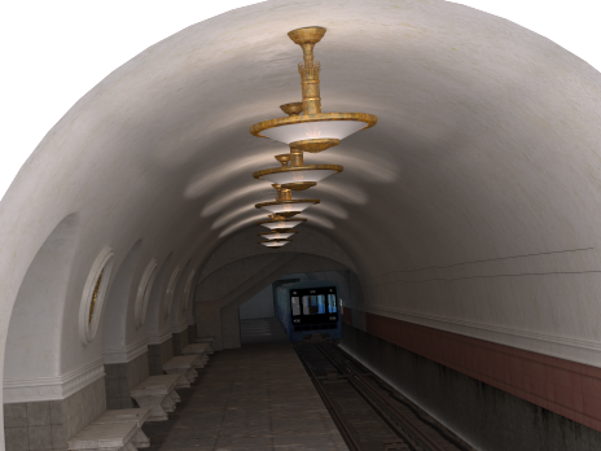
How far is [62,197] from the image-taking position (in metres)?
9.80

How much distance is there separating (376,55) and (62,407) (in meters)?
5.07

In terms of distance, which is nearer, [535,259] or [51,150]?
[51,150]

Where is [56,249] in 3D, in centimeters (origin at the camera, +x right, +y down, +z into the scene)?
(-250, 24, 1165)

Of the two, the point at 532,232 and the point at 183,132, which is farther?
the point at 532,232

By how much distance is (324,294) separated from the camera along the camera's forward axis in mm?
46593

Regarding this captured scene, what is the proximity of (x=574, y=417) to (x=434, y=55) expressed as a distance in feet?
16.8

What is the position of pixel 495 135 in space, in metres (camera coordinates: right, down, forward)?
(1.89, -0.87, 11.44)

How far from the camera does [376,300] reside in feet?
110

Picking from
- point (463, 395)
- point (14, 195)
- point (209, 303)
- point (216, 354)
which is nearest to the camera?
point (14, 195)

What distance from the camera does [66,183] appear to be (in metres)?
9.59

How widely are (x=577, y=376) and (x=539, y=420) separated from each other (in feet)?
7.96

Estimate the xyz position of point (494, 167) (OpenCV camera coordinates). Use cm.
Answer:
(208, -61, 1263)

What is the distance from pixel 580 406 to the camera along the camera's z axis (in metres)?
12.6

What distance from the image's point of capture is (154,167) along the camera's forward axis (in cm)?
1298

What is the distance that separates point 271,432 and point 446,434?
6335 millimetres

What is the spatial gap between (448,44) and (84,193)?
11.9ft

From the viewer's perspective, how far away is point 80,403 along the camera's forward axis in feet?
43.6

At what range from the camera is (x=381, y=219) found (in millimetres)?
23412

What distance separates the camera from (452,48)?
929cm

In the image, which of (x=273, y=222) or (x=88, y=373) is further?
(x=273, y=222)

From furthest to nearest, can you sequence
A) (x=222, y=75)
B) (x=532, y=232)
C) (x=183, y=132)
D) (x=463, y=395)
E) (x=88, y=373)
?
(x=463, y=395) → (x=88, y=373) → (x=532, y=232) → (x=183, y=132) → (x=222, y=75)

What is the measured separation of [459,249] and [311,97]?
927 cm
